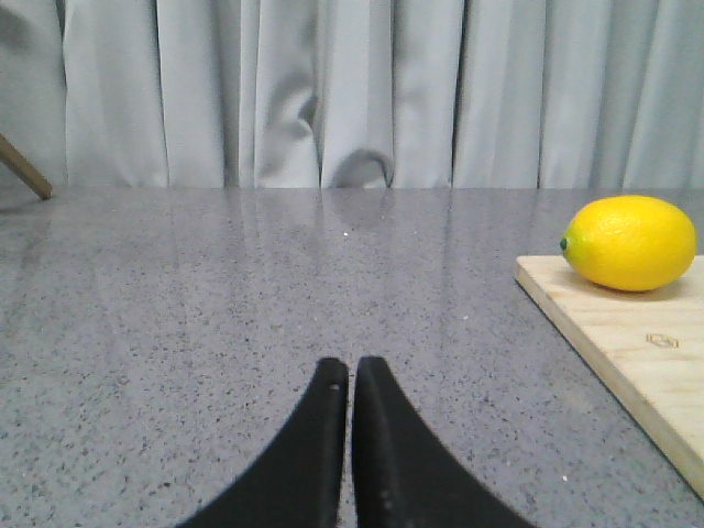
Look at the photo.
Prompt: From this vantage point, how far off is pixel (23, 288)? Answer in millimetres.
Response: The camera sees pixel (23, 288) at a depth of 414 mm.

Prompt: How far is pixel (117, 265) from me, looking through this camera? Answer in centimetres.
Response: Pixel (117, 265) lies at roughly 46.2 cm from the camera.

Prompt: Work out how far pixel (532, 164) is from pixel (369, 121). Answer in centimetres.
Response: As the crow flies, pixel (532, 164) to pixel (369, 121) is 23.5 cm.

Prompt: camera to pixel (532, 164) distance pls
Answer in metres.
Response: From the viewpoint of this photo, pixel (532, 164) is 0.743 m away.

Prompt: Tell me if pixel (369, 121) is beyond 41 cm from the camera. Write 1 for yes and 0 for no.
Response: 1

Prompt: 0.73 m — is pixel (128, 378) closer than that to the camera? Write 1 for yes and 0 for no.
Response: 1

